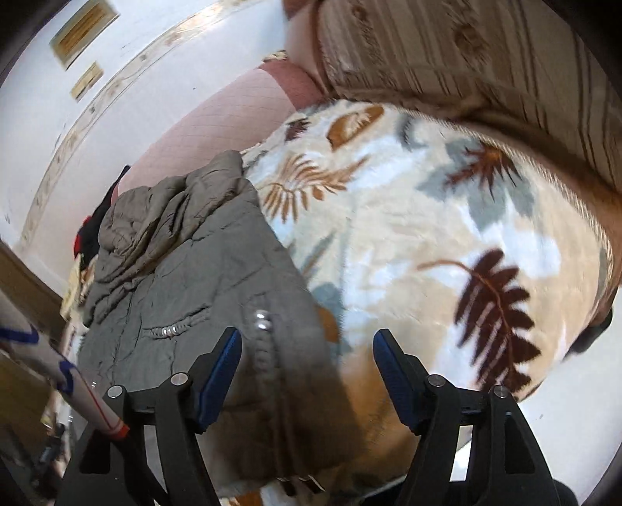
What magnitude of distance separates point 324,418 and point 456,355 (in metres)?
0.082

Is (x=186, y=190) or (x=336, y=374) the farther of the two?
(x=186, y=190)

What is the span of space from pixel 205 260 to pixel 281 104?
552 mm

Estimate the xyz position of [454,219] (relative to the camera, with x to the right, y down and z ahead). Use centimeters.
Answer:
(11.5, -3.9, 15.9)

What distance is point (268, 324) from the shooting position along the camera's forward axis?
14.6cm

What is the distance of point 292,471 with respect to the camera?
0.303 feet

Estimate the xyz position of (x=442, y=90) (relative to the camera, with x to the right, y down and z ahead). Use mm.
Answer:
(208, -277, 248)

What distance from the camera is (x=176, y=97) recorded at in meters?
0.637

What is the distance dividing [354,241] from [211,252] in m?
0.152

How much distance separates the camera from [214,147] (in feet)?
1.885

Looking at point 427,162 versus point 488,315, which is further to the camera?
point 427,162

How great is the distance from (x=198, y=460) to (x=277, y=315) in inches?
4.38

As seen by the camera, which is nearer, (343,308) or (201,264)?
(343,308)

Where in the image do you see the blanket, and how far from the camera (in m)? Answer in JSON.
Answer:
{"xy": [427, 218], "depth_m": 0.173}

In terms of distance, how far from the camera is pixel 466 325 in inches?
4.59

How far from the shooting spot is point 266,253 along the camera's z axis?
0.196 metres

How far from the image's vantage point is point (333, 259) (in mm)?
193

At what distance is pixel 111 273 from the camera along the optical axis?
315 mm
